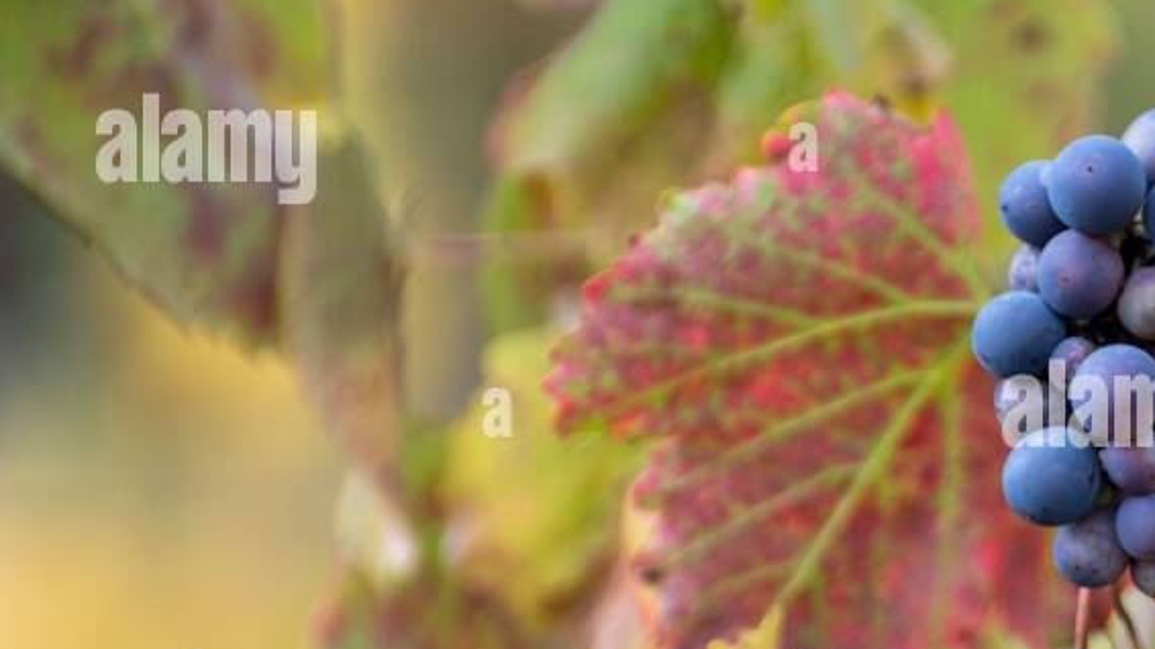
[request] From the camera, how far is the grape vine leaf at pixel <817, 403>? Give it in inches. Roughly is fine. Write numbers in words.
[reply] Twenty-nine inches.
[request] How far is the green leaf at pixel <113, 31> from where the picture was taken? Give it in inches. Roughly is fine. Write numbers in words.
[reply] Thirty-one inches.
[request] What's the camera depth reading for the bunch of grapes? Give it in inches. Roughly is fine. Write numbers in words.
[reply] Twenty-five inches.
